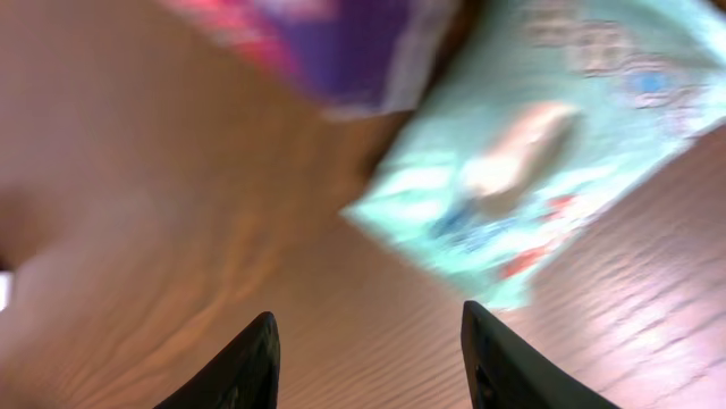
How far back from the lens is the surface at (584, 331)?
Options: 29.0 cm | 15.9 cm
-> 15.9 cm
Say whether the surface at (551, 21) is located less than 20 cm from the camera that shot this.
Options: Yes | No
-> Yes
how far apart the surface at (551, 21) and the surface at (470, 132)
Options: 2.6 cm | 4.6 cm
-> 4.6 cm
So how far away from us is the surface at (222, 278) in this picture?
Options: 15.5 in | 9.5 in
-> 9.5 in
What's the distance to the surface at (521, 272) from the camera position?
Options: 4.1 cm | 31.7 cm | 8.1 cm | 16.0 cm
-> 16.0 cm
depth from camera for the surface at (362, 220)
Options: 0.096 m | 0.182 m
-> 0.182 m
